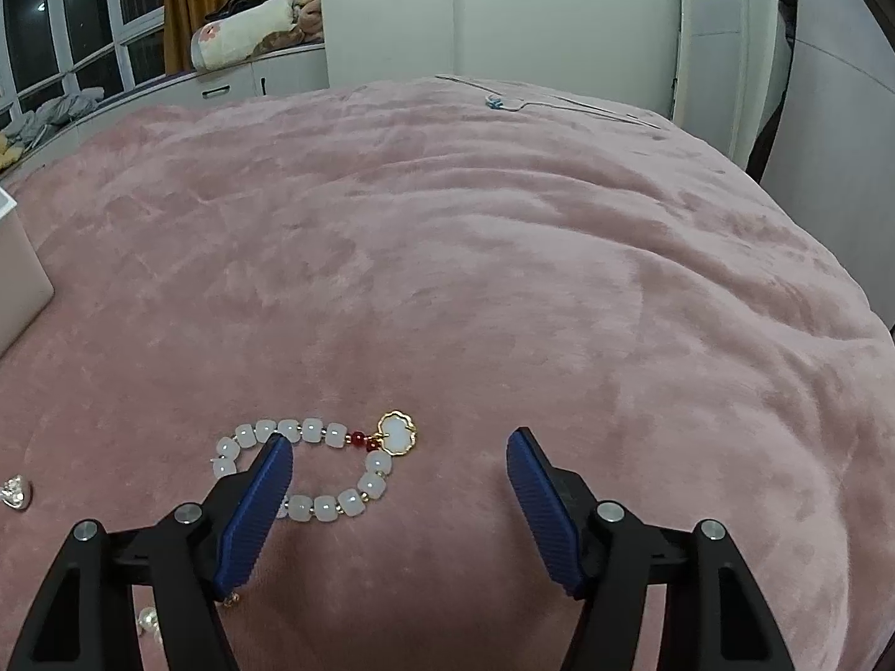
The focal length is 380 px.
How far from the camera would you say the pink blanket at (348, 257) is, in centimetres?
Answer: about 23.1cm
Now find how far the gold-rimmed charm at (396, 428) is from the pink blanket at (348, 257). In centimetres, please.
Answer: about 11.9cm
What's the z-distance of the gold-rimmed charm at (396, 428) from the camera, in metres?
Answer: about 0.155m
